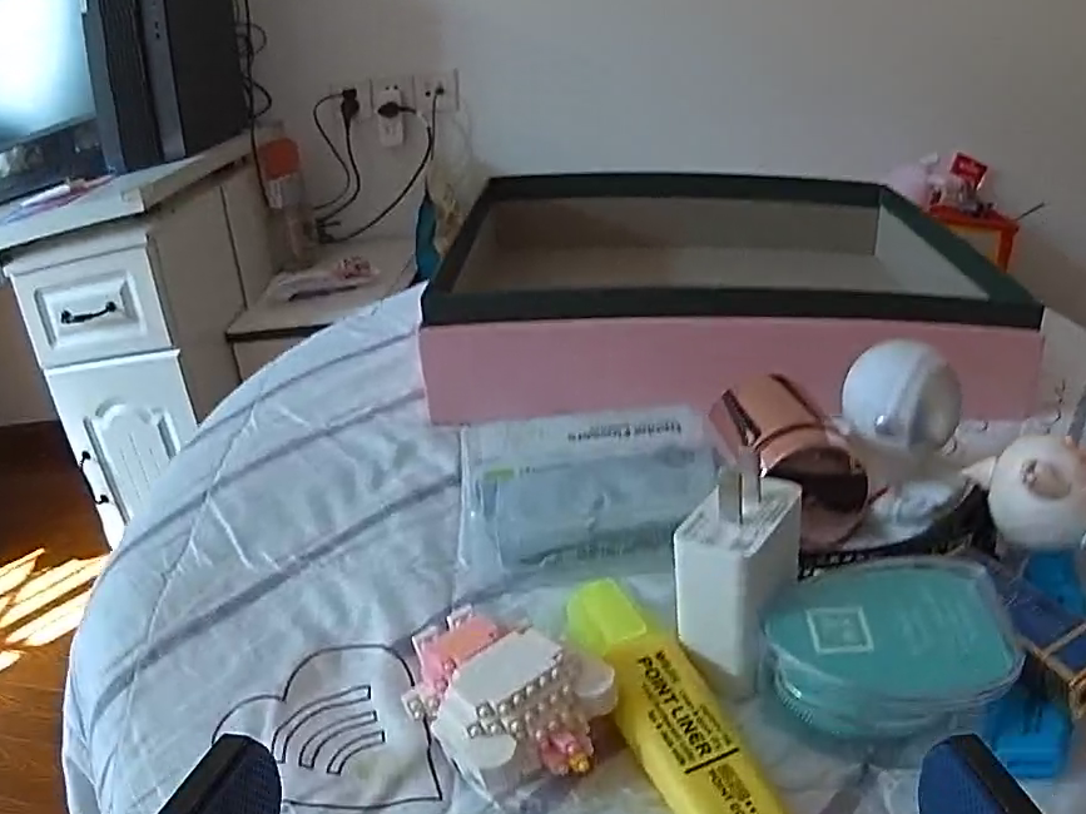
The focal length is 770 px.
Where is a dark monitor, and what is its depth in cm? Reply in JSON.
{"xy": [9, 64], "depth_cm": 103.1}
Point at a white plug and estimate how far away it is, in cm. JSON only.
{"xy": [739, 545], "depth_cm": 19.3}
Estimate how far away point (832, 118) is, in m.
1.334
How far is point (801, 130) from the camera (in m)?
1.351
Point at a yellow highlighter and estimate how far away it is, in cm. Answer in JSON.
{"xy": [677, 731], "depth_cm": 18.5}
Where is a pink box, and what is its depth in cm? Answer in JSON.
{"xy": [580, 291], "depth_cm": 30.5}
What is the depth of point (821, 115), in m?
1.331
